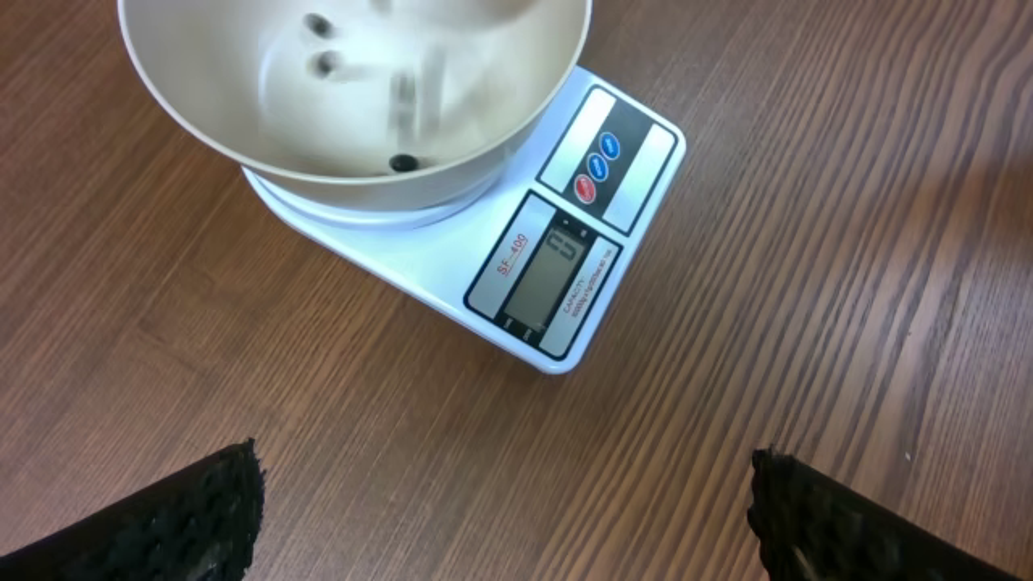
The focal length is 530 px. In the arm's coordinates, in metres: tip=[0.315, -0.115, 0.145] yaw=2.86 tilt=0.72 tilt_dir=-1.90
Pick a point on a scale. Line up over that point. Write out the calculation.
Scale: at (510, 257)
Going straight down, the gripper lands at: (499, 449)
Offset right in the image ≈ 0.002 m
Offset up in the image ≈ 0.089 m
Image right, in the arm's axes = (cos(yaw), sin(yaw)) = (cos(2.86), sin(2.86)) = (-0.961, 0.278)
Image up, in the arm's axes = (-sin(yaw), cos(yaw)) = (-0.278, -0.961)
Move = offset right × image right + offset up × image up = 0.002 × (-0.961, 0.278) + 0.089 × (-0.278, -0.961) = (-0.027, -0.085) m
New position = tip + move = (0.315, -0.115) + (-0.027, -0.085) = (0.288, -0.200) m
Distance to move = √((-0.027)² + (-0.085)²) = 0.089 m
Lined up to begin with (within 0.02 m)? 0.089 ≥ 0.02, so no
